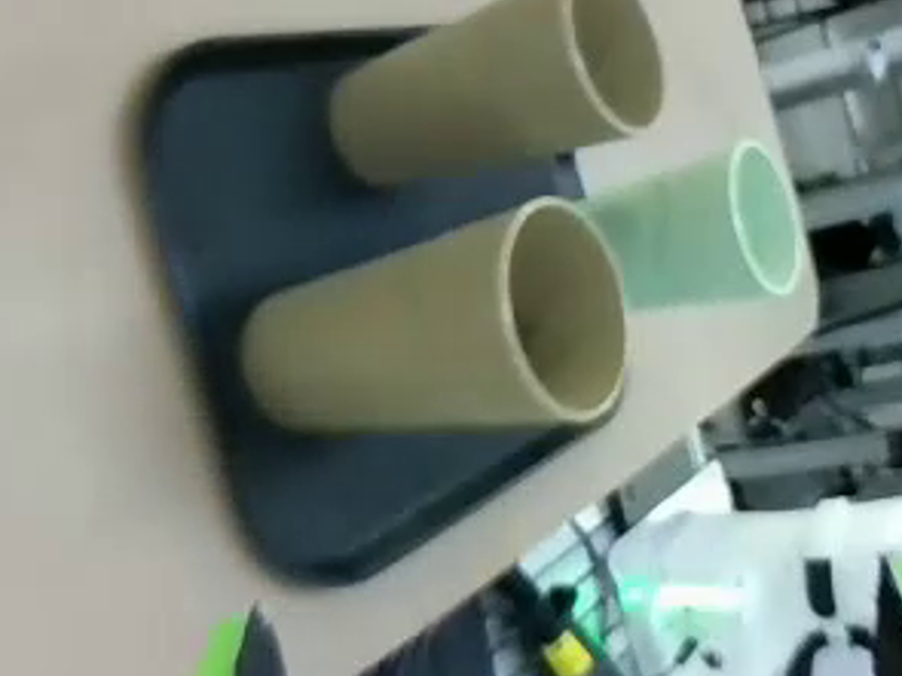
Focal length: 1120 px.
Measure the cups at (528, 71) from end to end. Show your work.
Actual span ≈ 17.1 cm
Opposite edges: (330, 129), (656, 35)
Apparent span = sqrt((656 - 330)^2 + (129 - 35)^2) = 339 px
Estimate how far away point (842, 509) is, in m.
0.93
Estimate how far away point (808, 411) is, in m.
2.74
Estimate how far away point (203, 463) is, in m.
0.46
